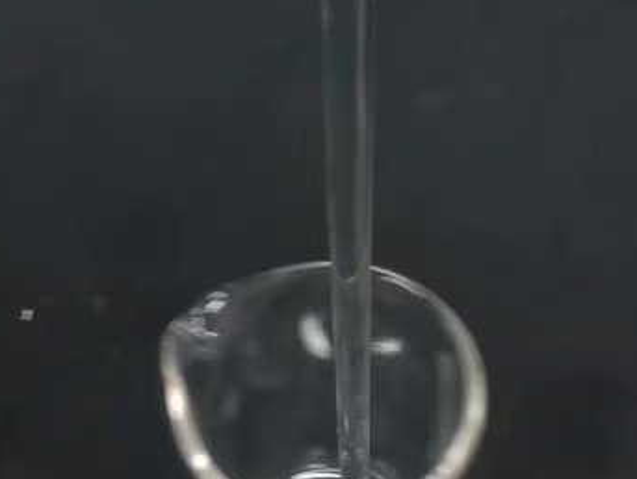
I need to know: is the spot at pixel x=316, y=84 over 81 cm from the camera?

nope

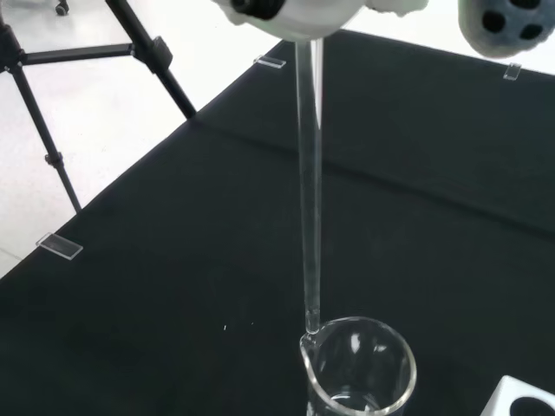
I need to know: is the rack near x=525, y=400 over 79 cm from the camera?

nope

